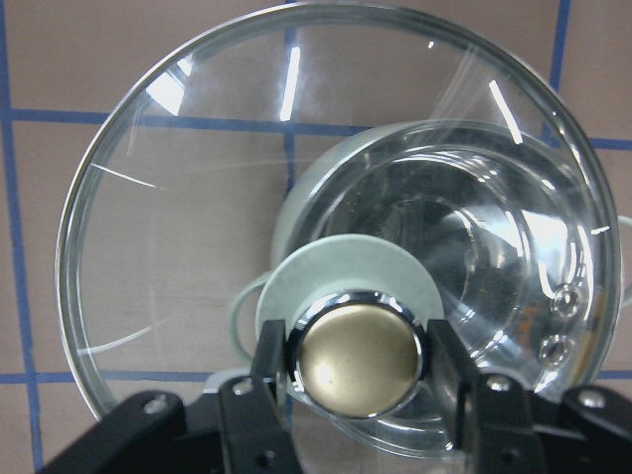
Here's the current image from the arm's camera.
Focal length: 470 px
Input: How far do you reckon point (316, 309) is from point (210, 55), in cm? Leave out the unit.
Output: 11.9
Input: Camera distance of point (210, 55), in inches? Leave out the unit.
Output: 7.7
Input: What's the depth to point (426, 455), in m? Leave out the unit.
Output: 0.242
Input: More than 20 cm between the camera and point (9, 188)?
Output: yes
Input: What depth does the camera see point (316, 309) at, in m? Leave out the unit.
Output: 0.150
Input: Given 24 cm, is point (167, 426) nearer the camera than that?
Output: yes
